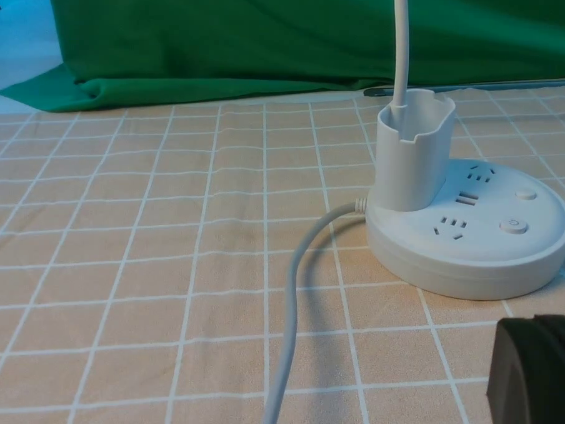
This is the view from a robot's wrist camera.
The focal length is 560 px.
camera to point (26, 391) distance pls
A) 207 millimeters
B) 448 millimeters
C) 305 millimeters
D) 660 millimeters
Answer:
C) 305 millimeters
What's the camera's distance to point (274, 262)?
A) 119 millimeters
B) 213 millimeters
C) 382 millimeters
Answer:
C) 382 millimeters
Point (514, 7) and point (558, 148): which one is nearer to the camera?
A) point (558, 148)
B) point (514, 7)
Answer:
A) point (558, 148)
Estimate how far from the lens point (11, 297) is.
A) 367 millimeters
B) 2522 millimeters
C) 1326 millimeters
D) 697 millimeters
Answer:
A) 367 millimeters
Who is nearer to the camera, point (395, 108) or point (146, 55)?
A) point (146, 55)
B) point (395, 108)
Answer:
B) point (395, 108)
